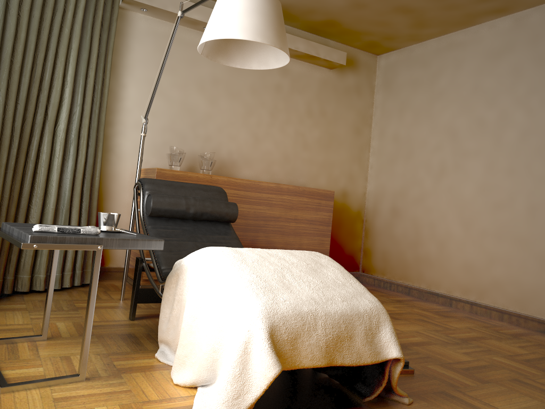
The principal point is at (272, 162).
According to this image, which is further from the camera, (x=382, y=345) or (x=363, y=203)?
(x=363, y=203)

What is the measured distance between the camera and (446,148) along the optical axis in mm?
4273

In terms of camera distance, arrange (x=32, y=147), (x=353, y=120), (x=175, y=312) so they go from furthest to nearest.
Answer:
(x=353, y=120)
(x=32, y=147)
(x=175, y=312)

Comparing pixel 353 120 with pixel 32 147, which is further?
pixel 353 120

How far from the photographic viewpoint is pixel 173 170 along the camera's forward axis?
3.53 meters

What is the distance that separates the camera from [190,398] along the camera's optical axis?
1.66 metres

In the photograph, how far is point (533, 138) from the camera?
360 cm

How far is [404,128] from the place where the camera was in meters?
4.75

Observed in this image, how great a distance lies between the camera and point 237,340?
1507 mm

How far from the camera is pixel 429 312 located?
369 cm

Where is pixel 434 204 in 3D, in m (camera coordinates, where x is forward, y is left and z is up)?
(4.31, -1.48, -0.39)

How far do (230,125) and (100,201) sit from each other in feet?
4.28

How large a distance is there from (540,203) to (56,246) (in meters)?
3.30

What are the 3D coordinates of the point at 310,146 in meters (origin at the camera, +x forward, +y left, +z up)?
(4.72, -0.38, 0.16)

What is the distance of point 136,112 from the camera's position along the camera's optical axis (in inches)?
151

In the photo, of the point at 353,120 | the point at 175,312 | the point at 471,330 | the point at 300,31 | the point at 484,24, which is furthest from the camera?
the point at 353,120

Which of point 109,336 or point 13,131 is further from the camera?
point 13,131

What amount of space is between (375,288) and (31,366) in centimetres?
343

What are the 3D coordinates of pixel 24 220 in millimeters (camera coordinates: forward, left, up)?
(2891, 1523, -357)

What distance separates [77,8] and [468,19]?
315cm

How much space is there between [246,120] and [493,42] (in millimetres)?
2242

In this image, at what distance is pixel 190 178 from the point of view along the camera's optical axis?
3.60m

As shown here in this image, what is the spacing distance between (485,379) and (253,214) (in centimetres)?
211
